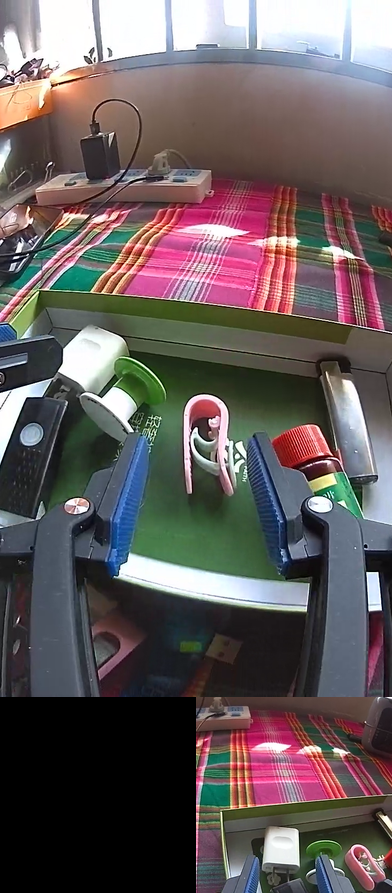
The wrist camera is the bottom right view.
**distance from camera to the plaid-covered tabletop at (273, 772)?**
284 mm

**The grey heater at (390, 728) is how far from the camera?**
343 mm

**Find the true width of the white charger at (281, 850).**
32 mm

